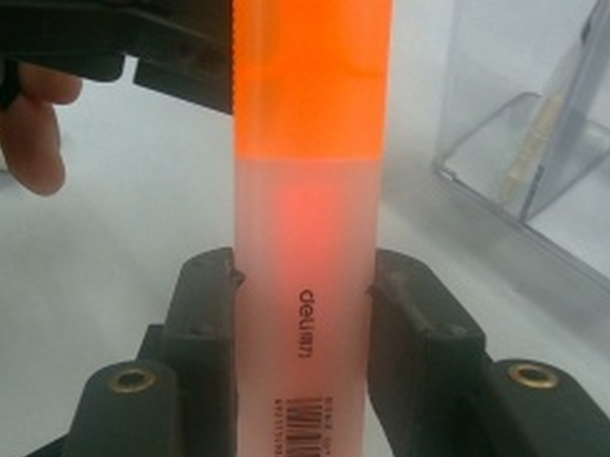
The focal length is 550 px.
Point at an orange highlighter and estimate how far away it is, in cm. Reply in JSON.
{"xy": [308, 43], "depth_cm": 7.2}
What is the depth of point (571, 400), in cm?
6.5
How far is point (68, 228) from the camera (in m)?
0.22
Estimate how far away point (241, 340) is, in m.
0.09
